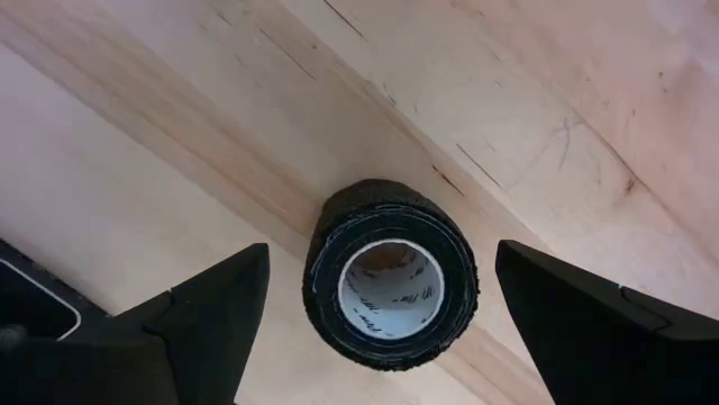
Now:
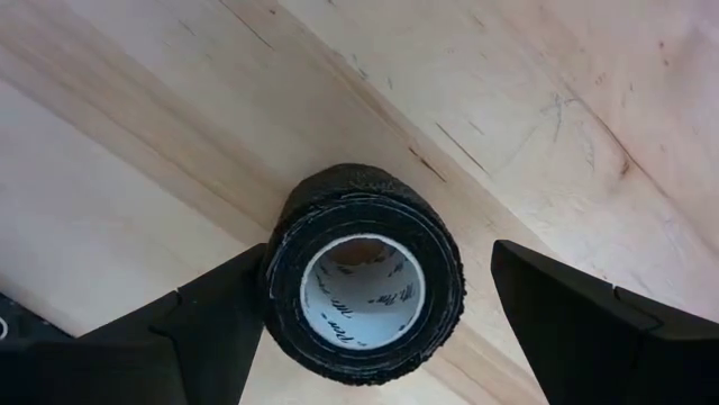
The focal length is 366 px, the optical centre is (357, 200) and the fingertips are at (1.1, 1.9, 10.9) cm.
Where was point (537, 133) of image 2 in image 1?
[547, 153]
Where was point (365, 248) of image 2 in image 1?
[391, 253]
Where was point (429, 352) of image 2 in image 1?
[447, 343]
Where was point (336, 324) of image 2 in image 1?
[366, 318]
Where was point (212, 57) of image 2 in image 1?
[261, 86]
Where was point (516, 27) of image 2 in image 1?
[528, 59]
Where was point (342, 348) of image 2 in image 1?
[372, 337]
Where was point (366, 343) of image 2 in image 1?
[393, 334]
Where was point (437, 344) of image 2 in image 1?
[454, 336]
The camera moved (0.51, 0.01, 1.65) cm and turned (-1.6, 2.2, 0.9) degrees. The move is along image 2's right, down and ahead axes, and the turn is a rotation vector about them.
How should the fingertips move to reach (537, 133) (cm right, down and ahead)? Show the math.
In image 1: (547, 153)
Lens distortion: small
Corrected for the turn = (547, 153) rotated by (1.6, -2.2, -0.9) degrees = (529, 141)
Parallax in x = 529 - 537 = -8 px, too small to triangulate
Depth by eye ≈ 13.2 cm
Right of the camera = (x - centre x) × depth / focal length = (537 - 357) × 13.2 / 366 = 6.5 cm
Down from the camera = (y - centre y) × depth / focal length = (133 - 200) × 13.2 / 366 = -2.4 cm
Offset = (right, down, depth) - fingertips = (6.5, -2.4, 13.2) - (1.1, 1.9, 10.9) = (5.4, -4.3, 2.3) cm
Would closing now pinch that exact spot? no
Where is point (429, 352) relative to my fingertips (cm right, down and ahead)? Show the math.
In image 1: (447, 343)
Lens distortion: small
Corrected for the turn = (447, 343) rotated by (1.6, -2.2, -0.9) degrees = (433, 329)
Parallax in y = 329 - 352 = -23 px
Pixels from centre = 329 - 200 = 129 px
Depth = (focal length × move down - pixels from centre × move ahead) / parallax = (366 × 0.01 - 129 × 1.65) / (-23) = (3.66 - 212.85) / (-23) = -209.19 / (-23) = 9.1 cm
Right of the camera = (x - centre x) × depth / focal length = (429 - 357) × 9.1 / 366 = 1.8 cm
Down from the camera = (y - centre y) × depth / focal length = (352 - 200) × 9.1 / 366 = 3.8 cm
Offset = (right, down, depth) - fingertips = (1.8, 3.8, 9.1) - (1.1, 1.9, 10.9) = (0.7, 1.9, -1.8) cm
Would closing now pinch that exact spot? maybe
